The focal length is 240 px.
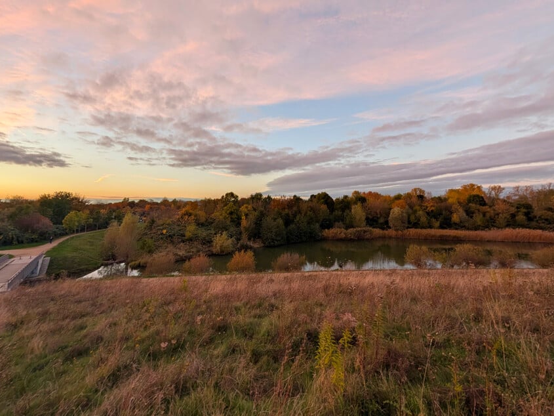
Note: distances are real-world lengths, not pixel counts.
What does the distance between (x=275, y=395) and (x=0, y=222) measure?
3772cm

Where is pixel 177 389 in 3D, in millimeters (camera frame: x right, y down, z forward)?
(-1152, 2086, 2671)

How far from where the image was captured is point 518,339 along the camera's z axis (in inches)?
127

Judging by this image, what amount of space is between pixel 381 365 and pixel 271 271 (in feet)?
47.7

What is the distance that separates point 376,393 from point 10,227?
3765 cm

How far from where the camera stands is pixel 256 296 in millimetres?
6562

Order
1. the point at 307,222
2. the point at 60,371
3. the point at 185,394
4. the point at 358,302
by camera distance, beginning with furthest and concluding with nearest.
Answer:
the point at 307,222
the point at 358,302
the point at 60,371
the point at 185,394

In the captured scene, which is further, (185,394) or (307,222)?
(307,222)

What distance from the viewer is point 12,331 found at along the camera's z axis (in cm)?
504

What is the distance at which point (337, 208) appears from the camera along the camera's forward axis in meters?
52.1

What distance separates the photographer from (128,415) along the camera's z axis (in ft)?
6.89

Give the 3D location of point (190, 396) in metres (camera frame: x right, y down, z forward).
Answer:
(-0.91, 1.98, 2.45)

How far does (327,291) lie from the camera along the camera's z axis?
662 cm

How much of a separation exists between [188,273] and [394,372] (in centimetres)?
1738

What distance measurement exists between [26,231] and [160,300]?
3330 centimetres

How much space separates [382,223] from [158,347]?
52.1 meters

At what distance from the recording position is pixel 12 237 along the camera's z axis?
24133 millimetres

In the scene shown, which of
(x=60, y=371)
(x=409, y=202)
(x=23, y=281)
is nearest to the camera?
(x=60, y=371)

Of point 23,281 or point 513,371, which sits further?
point 23,281

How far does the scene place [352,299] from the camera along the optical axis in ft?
18.1

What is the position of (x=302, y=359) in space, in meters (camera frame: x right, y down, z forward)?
(0.31, 1.94, 3.07)

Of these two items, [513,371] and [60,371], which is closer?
[513,371]

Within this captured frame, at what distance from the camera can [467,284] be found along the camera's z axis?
258 inches
